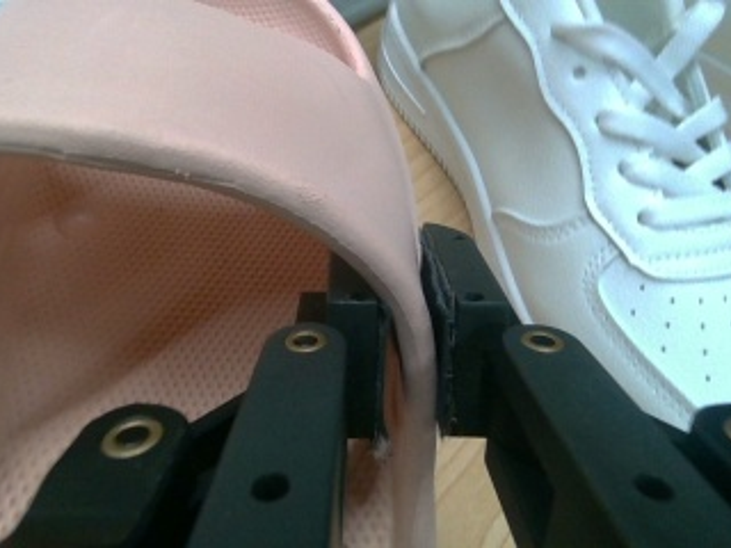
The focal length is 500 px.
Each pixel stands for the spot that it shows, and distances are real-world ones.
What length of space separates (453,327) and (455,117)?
0.146m

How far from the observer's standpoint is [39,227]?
0.122m

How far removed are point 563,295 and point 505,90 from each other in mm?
73

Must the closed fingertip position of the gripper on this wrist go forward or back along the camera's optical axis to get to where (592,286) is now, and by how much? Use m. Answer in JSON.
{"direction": "forward", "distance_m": 0.040}

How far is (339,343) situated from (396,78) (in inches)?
7.93

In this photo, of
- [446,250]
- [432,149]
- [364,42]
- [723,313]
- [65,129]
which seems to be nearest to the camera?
[65,129]

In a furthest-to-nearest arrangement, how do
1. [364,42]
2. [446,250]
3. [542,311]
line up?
[364,42]
[542,311]
[446,250]

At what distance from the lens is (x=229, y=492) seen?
0.160 ft

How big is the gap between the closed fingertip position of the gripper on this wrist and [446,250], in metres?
0.015

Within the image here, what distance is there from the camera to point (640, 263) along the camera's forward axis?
0.142m

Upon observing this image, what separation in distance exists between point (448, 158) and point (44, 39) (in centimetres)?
17.3

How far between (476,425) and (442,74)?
0.163m

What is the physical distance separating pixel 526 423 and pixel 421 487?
3.5cm

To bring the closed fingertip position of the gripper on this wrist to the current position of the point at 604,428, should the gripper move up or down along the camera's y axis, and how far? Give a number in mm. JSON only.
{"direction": "down", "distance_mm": 22}

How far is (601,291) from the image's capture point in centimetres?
14.6

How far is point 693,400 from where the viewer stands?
13.2cm

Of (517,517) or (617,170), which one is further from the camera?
(617,170)

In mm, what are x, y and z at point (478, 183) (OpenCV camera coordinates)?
(45, -36, 196)

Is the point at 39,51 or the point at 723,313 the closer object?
the point at 39,51

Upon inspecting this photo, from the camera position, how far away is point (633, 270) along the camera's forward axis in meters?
0.143

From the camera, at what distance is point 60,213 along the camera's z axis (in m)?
0.127

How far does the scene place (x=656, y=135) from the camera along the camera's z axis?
0.145 m

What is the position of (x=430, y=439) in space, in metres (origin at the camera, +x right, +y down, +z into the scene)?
(0.012, 0.030, 0.090)

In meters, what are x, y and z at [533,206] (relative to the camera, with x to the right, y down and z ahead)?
(0.056, -0.023, 0.165)

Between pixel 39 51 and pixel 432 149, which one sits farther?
pixel 432 149

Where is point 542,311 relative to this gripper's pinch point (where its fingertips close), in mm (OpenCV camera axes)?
(54, 17, 56)

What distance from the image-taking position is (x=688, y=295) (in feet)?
0.458
